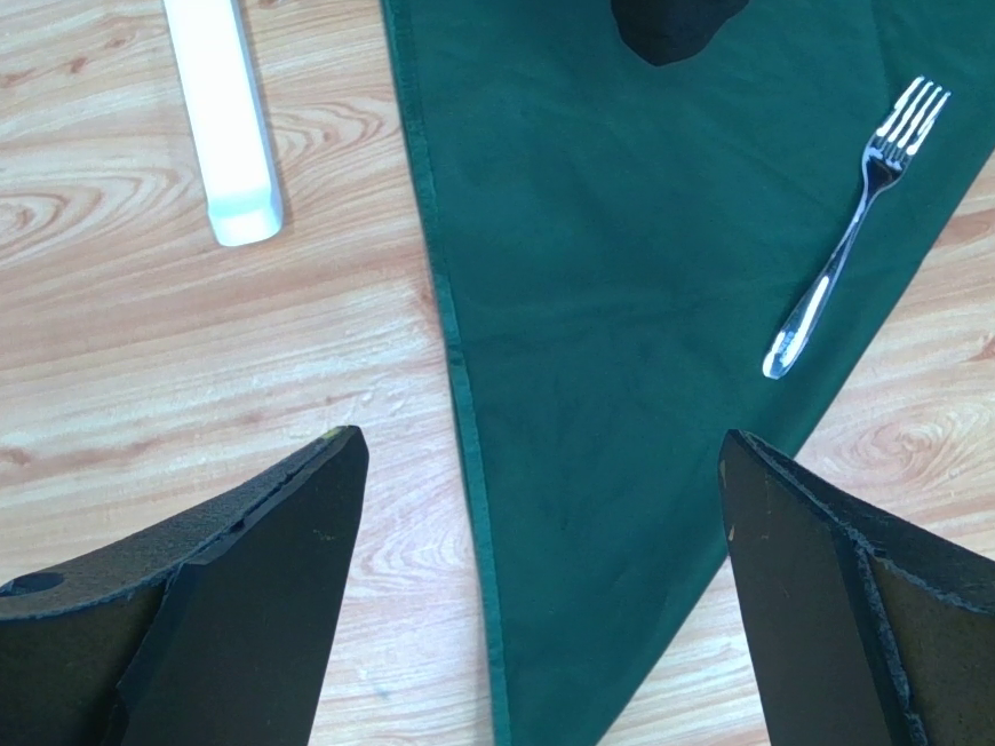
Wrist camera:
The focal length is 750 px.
Input: Distance, please: fingertips to the silver fork. (in cm) A rough figure will do. Digits only.
Output: 32
Input: Quick one: lateral offset from the jaws to the green napkin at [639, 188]? (in cm) A rough figure will do. Digits only. Count right as positive.
Output: +5
Input: Robot self-check: advance 8.8 centimeters in gripper direction; still short of the green napkin? Answer yes or no.
Output: yes
